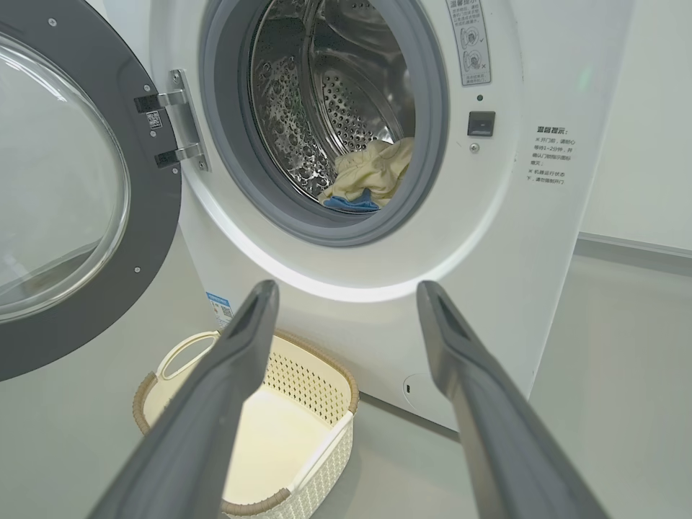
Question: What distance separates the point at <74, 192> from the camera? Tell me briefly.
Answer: The depth is 0.423 meters.

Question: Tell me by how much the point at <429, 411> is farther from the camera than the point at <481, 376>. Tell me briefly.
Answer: About 0.471 meters.

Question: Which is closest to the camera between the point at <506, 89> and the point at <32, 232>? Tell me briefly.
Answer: The point at <506, 89>, by the look of it.

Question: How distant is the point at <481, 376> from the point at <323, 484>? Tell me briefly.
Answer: That's roughly 0.456 meters.

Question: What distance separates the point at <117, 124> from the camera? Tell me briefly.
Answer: 0.447 meters from the camera.

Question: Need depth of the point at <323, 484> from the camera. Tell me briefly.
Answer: It's about 0.440 meters away.

